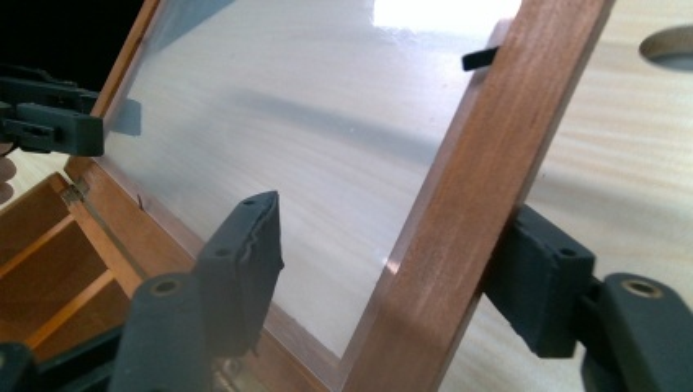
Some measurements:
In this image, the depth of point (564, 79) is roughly 0.069 m.
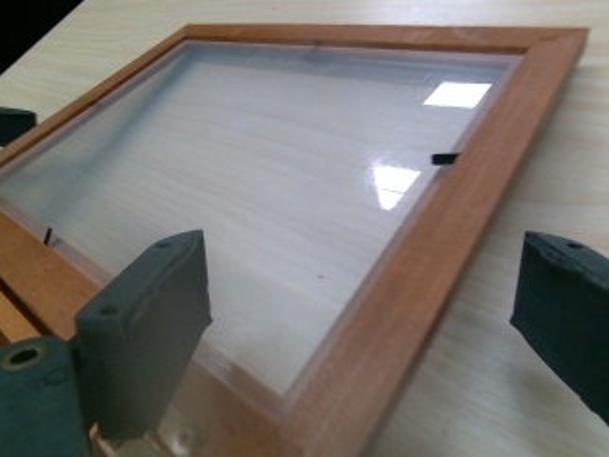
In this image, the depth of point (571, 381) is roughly 0.076 m.
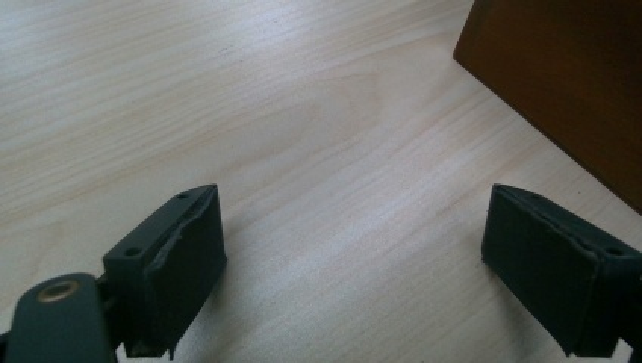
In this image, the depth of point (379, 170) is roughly 0.116 m.
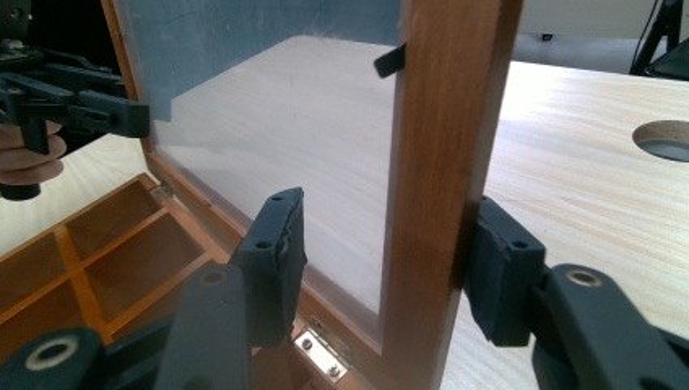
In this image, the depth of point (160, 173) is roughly 0.249 m.
